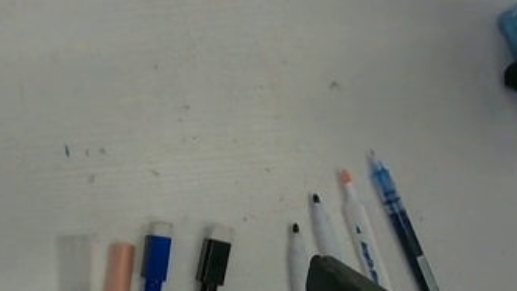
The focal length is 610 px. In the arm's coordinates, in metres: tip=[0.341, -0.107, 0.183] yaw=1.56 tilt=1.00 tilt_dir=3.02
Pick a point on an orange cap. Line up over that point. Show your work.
Orange cap: pixel (122, 252)
Going straight down, the gripper lands at: (97, 259)
Error right in the picture ≈ 0.012 m
Error up in the picture ≈ 0.003 m
Picture right, in the arm's axes = (cos(yaw), sin(yaw)) = (cos(1.56), sin(1.56)) = (0.011, 1.000)
Picture up, in the arm's axes = (-sin(yaw), cos(yaw)) = (-1.000, 0.011)
Move = error right × picture right + error up × picture up = 0.012 × (0.011, 1.000) + 0.003 × (-1.000, 0.011) = (-0.003, 0.012) m
New position = tip + move = (0.341, -0.107) + (-0.003, 0.012) = (0.338, -0.095) m
Length of the move = √((-0.003)² + 0.012²) = 0.012 m
Lined up to begin with (within 0.02 m)? 0.012 < 0.02, so yes
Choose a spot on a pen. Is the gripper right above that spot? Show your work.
Pen: pixel (385, 184)
Going straight down, the gripper lands at: (97, 259)
Error right in the picture ≈ 0.163 m
Error up in the picture ≈ 0.043 m
Picture right, in the arm's axes = (cos(yaw), sin(yaw)) = (cos(1.56), sin(1.56)) = (0.011, 1.000)
Picture up, in the arm's axes = (-sin(yaw), cos(yaw)) = (-1.000, 0.011)
Move = error right × picture right + error up × picture up = 0.163 × (0.011, 1.000) + 0.043 × (-1.000, 0.011) = (-0.041, 0.163) m
New position = tip + move = (0.341, -0.107) + (-0.041, 0.163) = (0.300, 0.056) m
Length of the move = √((-0.041)² + 0.163²) = 0.168 m
Lined up (within 0.02 m)? 0.168 ≥ 0.02, so no
